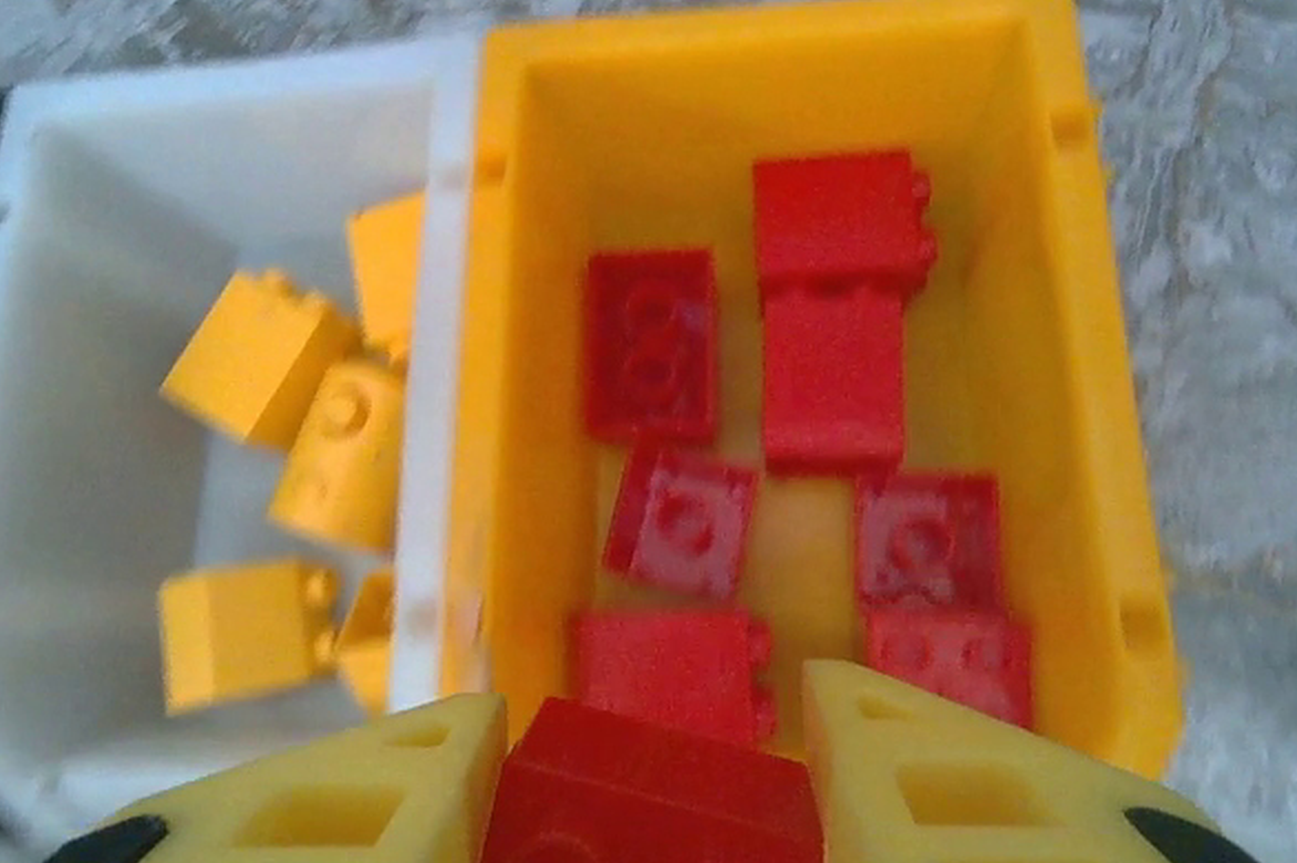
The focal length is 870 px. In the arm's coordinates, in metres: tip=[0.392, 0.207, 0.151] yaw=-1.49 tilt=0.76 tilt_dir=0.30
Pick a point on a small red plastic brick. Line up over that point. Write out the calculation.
Small red plastic brick: at (647, 846)
Where the gripper would land: (641, 719)
Offset right in the picture ≈ 0.003 m
Offset up in the picture ≈ -0.008 m
Picture right, in the arm's axes = (cos(yaw), sin(yaw)) = (cos(-1.49), sin(-1.49)) = (0.081, -0.997)
Picture up, in the arm's axes = (-sin(yaw), cos(yaw)) = (0.997, 0.081)
Move = offset right · picture right + offset up · picture up = 0.003 · (0.081, -0.997) + (-0.008) · (0.997, 0.081) = (-0.008, -0.004) m
Target = tip + move = (0.392, 0.207) + (-0.008, -0.004) = (0.384, 0.203) m
Length of the move = √((-0.008)² + (-0.004)²) = 0.009 m
Already lined up (within 0.02 m)? 0.009 < 0.02, so yes
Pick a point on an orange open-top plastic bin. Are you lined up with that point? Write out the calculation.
Orange open-top plastic bin: at (1076, 260)
Where the gripper would land: (641, 719)
Offset right in the picture ≈ 0.069 m
Offset up in the picture ≈ 0.073 m
Picture right, in the arm's axes = (cos(yaw), sin(yaw)) = (cos(-1.49), sin(-1.49)) = (0.081, -0.997)
Picture up, in the arm's axes = (-sin(yaw), cos(yaw)) = (0.997, 0.081)
Move = offset right · picture right + offset up · picture up = 0.069 · (0.081, -0.997) + 0.073 · (0.997, 0.081) = (0.078, -0.063) m
Target = tip + move = (0.392, 0.207) + (0.078, -0.063) = (0.470, 0.144) m
Length of the move = √(0.078² + (-0.063)²) = 0.100 m
Lined up (within 0.02 m)? 0.100 ≥ 0.02, so no
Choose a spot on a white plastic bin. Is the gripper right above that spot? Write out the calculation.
White plastic bin: at (32, 370)
Where the gripper would land: (641, 719)
Offset right in the picture ≈ -0.155 m
Offset up in the picture ≈ 0.073 m
Picture right, in the arm's axes = (cos(yaw), sin(yaw)) = (cos(-1.49), sin(-1.49)) = (0.081, -0.997)
Picture up, in the arm's axes = (-sin(yaw), cos(yaw)) = (0.997, 0.081)
Move = offset right · picture right + offset up · picture up = -0.155 · (0.081, -0.997) + 0.073 · (0.997, 0.081) = (0.060, 0.160) m
Target = tip + move = (0.392, 0.207) + (0.060, 0.160) = (0.452, 0.367) m
Length of the move = √(0.060² + 0.160²) = 0.171 m
Lined up (within 0.02 m)? 0.171 ≥ 0.02, so no
